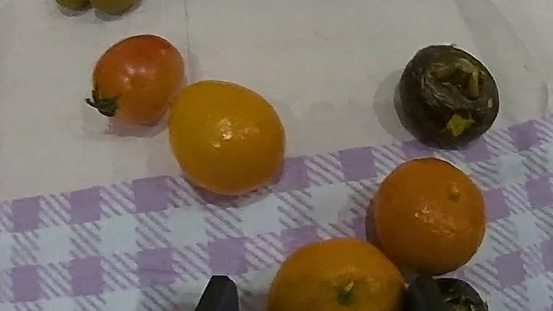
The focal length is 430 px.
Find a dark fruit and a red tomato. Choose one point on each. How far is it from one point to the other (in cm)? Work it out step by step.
Dark fruit: pixel (446, 98), depth ≈ 14.9 cm
Red tomato: pixel (138, 76), depth ≈ 13.1 cm
Difference across the image ≈ 10.7 cm
Depth difference = 14.9 - 13.1 = 1.8 cm
Straight-line distance = sqrt(difference across the image^2 + depth difference^2) = sqrt(10.7^2 + 1.8^2) = 10.9 cm
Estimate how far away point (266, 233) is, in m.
0.144
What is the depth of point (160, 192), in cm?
14.3
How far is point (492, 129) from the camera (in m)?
0.171
